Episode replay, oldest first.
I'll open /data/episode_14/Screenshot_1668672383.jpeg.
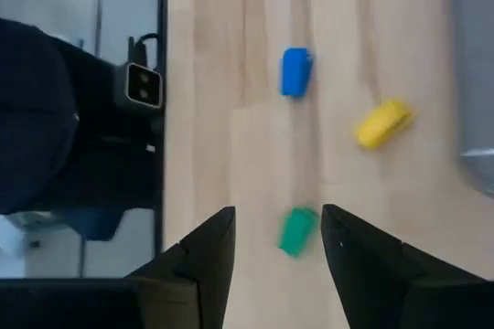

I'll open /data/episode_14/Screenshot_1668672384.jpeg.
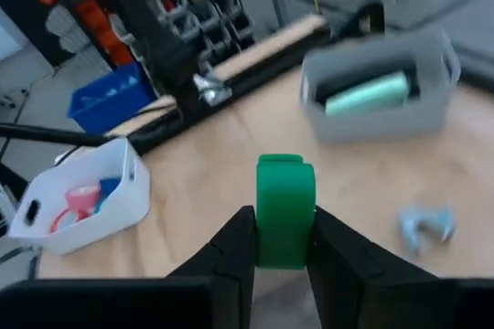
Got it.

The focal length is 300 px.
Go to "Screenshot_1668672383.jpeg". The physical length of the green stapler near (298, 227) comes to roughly 3.9 cm.
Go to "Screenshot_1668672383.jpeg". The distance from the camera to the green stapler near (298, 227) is 22.3 cm.
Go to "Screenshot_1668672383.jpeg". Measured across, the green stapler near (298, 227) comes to 2.5 cm.
